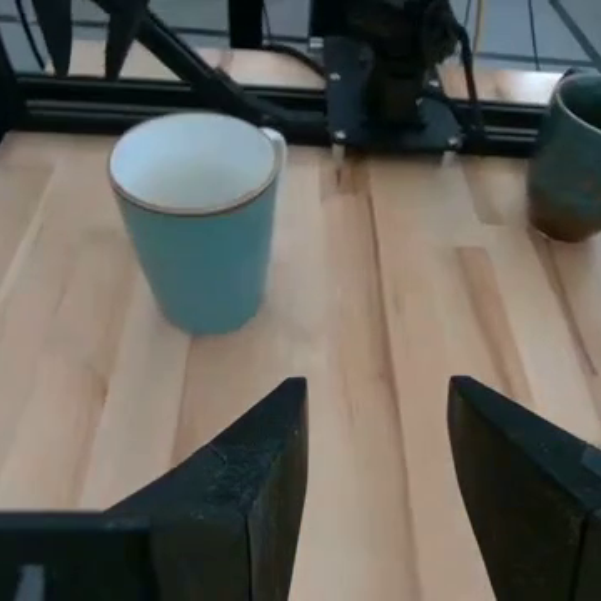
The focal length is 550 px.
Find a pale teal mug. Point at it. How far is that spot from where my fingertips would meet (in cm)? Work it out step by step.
Where the fingertips would meet: pixel (386, 397), depth ≈ 10.9 cm
Pale teal mug: pixel (197, 164), depth ≈ 30.3 cm
Forward = object depth − fingertip depth = 30.3 − 10.9 = 19.4 cm
Right of the fingertips ≈ -8.6 cm
Down from the fingertips ≈ -9.7 cm
Straight-line distance = √(forward² + right² + down²) = √(19.4² + (-8.6)² + (-9.7)²) = 23.3 cm
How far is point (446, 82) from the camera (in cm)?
59.4
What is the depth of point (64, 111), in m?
0.500
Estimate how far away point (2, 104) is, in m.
0.481
